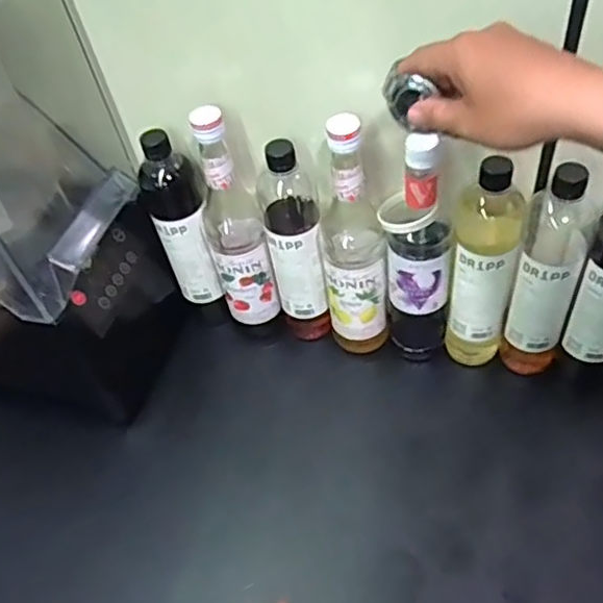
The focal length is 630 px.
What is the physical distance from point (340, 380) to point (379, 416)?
73mm

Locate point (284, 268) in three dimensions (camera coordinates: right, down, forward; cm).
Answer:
(-1.9, -3.8, 72.9)

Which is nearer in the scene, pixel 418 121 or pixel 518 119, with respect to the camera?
pixel 518 119

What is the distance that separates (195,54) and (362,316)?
33.0 cm

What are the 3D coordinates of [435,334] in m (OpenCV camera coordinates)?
(0.169, 0.042, 0.781)

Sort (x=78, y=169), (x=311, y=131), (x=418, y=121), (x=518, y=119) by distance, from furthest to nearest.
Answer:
(x=78, y=169) → (x=311, y=131) → (x=418, y=121) → (x=518, y=119)

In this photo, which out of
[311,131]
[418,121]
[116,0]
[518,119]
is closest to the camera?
[518,119]

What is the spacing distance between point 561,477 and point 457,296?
228 mm

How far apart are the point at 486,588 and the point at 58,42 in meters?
0.685

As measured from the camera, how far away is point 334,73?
2.030 ft

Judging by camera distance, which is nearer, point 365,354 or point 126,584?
point 126,584

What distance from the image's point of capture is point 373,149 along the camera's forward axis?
2.146ft

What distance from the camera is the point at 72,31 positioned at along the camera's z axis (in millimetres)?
632

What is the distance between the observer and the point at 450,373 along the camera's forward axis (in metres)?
0.784

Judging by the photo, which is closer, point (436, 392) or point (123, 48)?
point (123, 48)

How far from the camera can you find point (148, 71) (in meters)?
0.649

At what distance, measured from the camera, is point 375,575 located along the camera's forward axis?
0.632 m

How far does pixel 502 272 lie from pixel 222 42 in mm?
357

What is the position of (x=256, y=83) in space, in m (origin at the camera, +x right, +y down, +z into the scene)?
(-0.045, -0.218, 0.644)

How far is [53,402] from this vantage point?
2.675 ft

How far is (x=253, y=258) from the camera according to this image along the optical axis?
74.1 centimetres

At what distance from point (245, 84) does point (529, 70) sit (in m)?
0.347

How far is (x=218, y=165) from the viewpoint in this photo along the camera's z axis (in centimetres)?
65.6
